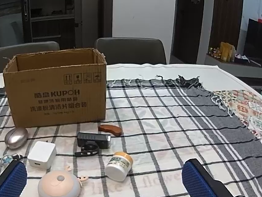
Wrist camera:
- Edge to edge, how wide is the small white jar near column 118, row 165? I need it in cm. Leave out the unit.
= 3.8
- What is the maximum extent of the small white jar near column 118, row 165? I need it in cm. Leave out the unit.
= 5.4
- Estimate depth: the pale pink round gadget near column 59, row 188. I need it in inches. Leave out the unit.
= 10.5
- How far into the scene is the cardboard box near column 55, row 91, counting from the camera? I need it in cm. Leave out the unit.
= 40.3
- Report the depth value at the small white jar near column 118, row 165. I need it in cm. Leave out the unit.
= 30.4
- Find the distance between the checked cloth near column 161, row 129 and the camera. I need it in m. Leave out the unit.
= 0.449
